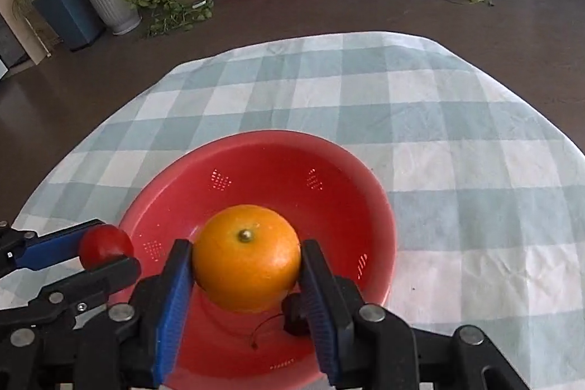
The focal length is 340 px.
[request] Check whether the width of the orange at column 248, row 247 is under 6 cm. Format: JSON
[reply] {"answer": true}
[request] Work out how far the tomato at column 105, row 242 is from the camera's viewpoint. Report lengths in cm. Format: JSON
[reply] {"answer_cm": 16.6}
[request] Tell me how far into the scene the red bowl at column 300, row 176 sits, measured from the camera. Report lengths in cm. Format: JSON
[reply] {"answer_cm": 26.4}
[request] I want to know how far the red bowl at column 300, row 176 is from the tomato at column 105, row 242. Report lengths in cm. Format: JSON
[reply] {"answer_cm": 15.5}
